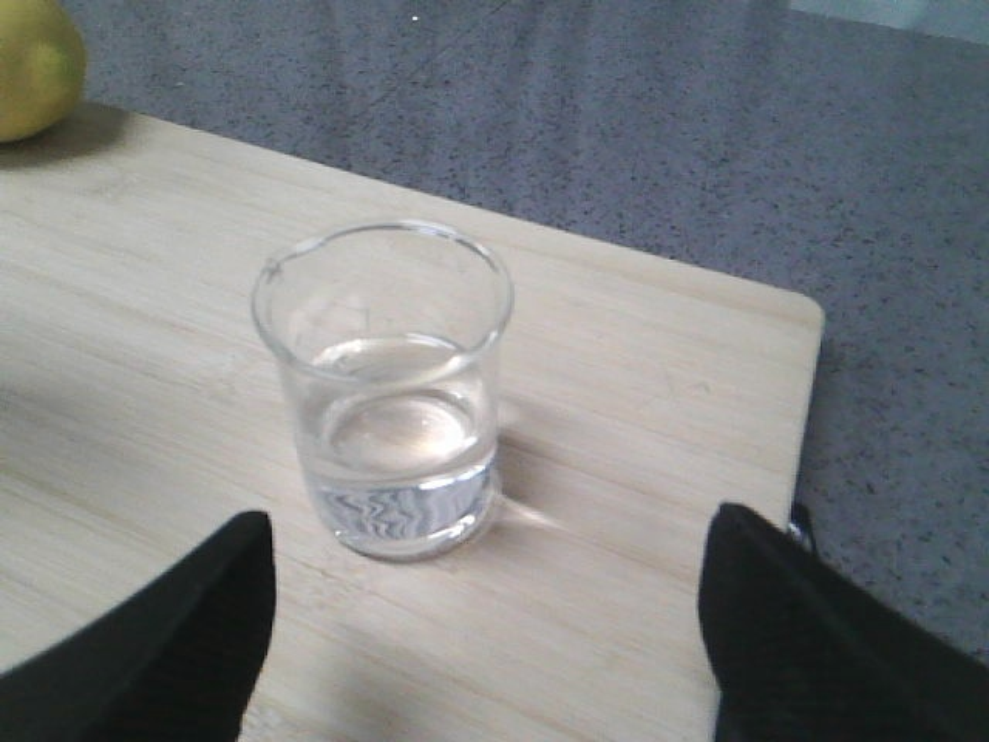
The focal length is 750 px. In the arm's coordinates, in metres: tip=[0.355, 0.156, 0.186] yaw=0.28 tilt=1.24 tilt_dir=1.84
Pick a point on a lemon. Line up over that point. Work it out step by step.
Lemon: at (42, 53)
Spot straight below the gripper: (502, 704)
Error right in the image ≈ -0.154 m
Error up in the image ≈ 0.203 m
Image right, in the arm's axes = (cos(yaw), sin(yaw)) = (cos(0.28), sin(0.28)) = (0.961, 0.276)
Image up, in the arm's axes = (-sin(yaw), cos(yaw)) = (-0.276, 0.961)
Move = error right * image right + error up * image up = -0.154 * (0.961, 0.276) + 0.203 * (-0.276, 0.961) = (-0.204, 0.153) m
Target = tip + move = (0.355, 0.156) + (-0.204, 0.153) = (0.151, 0.309) m
Length of the move = sqrt((-0.204)^2 + 0.153^2) = 0.255 m
Already lined up (within 0.02 m)? 0.255 >= 0.02, so no
